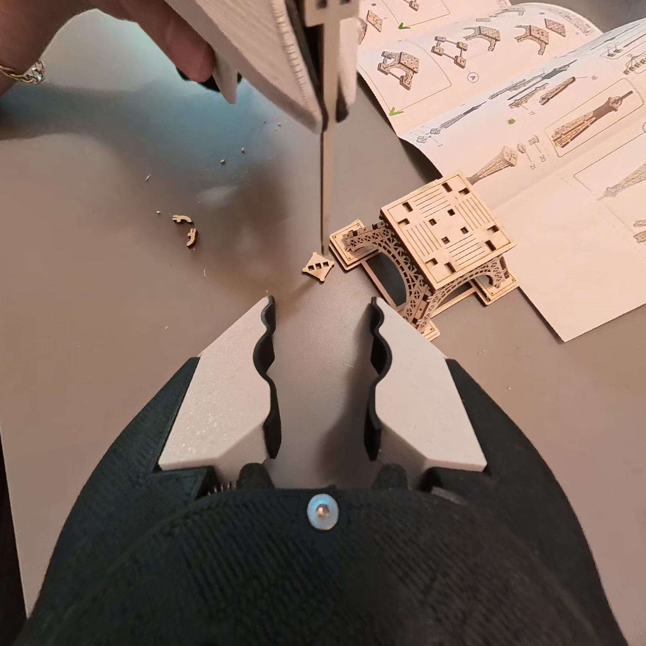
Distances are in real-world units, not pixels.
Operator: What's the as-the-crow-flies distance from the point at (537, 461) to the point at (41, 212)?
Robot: 264 mm
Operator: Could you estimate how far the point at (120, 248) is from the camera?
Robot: 162 mm
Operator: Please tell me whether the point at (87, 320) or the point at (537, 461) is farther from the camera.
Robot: the point at (87, 320)
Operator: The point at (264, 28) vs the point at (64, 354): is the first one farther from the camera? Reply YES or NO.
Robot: NO
